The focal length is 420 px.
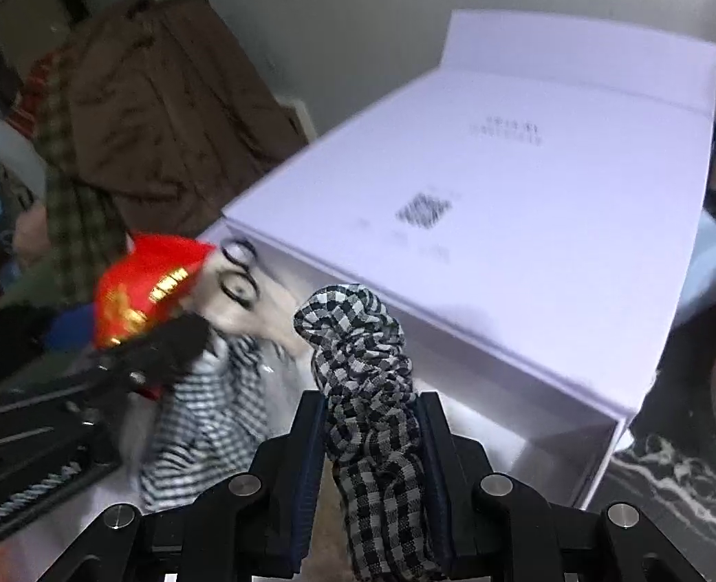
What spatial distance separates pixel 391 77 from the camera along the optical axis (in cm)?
50.3

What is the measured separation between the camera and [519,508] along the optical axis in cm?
6.8

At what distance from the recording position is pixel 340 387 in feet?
0.375

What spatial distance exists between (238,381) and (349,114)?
56.8 cm

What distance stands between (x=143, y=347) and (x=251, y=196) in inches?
5.12

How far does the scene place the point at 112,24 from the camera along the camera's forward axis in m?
0.507

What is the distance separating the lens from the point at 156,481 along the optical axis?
0.141 meters

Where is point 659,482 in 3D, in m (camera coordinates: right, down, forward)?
(0.123, 0.079, 0.128)

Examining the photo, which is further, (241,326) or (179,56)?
(179,56)

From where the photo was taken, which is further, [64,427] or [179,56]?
[179,56]

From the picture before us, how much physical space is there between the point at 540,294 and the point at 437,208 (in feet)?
0.214

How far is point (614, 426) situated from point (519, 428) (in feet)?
0.176

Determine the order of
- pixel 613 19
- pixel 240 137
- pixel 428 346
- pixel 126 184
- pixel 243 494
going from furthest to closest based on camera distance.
pixel 240 137
pixel 126 184
pixel 613 19
pixel 428 346
pixel 243 494

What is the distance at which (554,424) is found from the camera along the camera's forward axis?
0.432 ft

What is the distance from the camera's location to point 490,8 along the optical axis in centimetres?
32.1

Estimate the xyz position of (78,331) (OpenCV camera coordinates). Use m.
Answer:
(-0.122, 0.017, 0.154)

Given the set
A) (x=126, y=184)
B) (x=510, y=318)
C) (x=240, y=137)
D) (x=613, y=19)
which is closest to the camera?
(x=510, y=318)

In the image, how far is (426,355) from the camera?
0.165 m

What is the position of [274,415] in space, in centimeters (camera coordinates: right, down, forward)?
(-3.7, 5.6, 18.1)

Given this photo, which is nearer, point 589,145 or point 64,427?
point 64,427

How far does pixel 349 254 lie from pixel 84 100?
599 millimetres

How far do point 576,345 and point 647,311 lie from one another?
0.100 feet

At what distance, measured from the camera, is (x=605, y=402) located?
0.348ft
